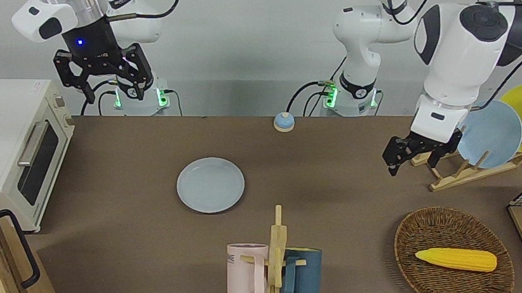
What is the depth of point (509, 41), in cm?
63.6
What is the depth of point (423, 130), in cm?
65.5
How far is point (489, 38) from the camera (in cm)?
55.6
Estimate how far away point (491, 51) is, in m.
0.57
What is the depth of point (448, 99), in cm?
64.0
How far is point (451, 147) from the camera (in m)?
0.79
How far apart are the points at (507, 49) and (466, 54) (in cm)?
12.9
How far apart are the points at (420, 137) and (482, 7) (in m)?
0.23
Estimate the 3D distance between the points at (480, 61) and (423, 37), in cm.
11.9
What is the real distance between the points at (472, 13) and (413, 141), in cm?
24.3
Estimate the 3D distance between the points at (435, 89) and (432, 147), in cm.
16.3
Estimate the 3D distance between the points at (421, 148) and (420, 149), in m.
0.003
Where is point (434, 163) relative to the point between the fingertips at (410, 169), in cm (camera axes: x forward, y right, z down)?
-1.1, 4.6, -1.0
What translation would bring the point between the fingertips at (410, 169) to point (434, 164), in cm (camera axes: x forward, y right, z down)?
-1.1, 4.7, -0.9
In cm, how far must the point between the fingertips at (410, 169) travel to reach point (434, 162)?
4.9
